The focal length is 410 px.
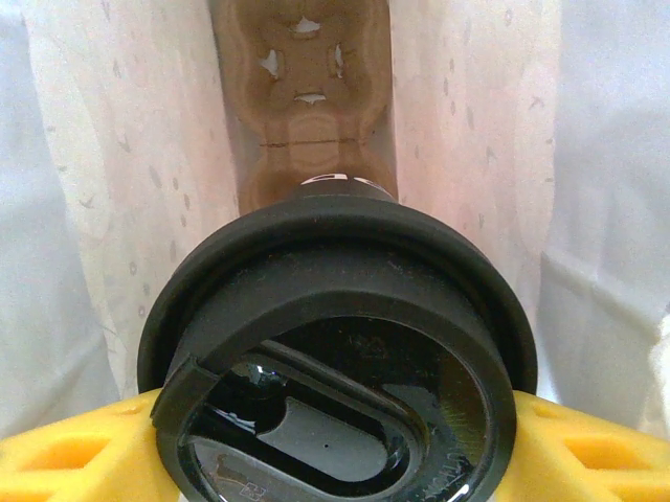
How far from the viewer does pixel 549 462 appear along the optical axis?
0.215 ft

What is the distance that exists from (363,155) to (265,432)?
24.3 centimetres

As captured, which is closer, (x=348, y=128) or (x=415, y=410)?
(x=415, y=410)

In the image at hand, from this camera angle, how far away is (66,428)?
0.238ft

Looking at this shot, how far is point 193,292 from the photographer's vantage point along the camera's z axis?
8.3 centimetres

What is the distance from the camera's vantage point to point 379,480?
0.270ft

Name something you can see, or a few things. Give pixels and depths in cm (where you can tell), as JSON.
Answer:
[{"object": "paper bag", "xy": [135, 157]}, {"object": "brown cup carrier", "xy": [304, 115], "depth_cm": 28.9}, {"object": "takeout coffee", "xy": [335, 346], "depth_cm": 7.3}]

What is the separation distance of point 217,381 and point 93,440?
0.02m

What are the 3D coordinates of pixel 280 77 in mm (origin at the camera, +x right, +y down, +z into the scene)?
(-37, -119, 277)

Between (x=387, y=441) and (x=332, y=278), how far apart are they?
0.04m

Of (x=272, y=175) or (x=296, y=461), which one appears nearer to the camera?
(x=296, y=461)

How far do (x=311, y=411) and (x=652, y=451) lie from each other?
2.22 inches

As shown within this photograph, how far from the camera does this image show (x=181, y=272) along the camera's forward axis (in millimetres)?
81

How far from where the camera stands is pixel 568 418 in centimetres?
7.6

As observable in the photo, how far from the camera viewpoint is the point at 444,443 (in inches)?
3.13

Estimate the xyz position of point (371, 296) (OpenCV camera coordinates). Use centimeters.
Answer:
(0.6, 0.7, 6.7)

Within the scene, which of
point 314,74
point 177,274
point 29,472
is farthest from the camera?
point 314,74

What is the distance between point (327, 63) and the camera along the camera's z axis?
0.29m
